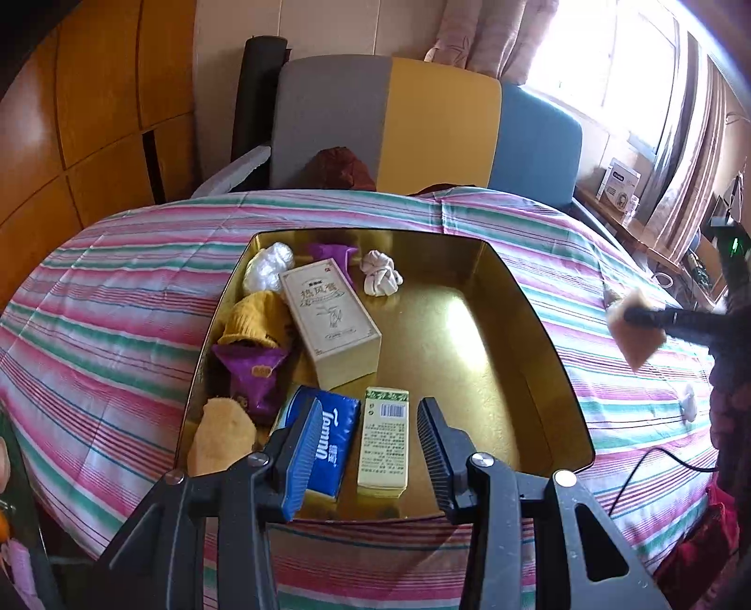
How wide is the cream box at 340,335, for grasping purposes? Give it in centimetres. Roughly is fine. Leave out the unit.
5

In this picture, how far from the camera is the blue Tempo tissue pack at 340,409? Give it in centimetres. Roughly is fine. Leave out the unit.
19

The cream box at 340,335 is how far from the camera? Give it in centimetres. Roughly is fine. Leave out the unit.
20

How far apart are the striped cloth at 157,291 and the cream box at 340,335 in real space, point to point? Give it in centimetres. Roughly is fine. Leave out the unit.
27

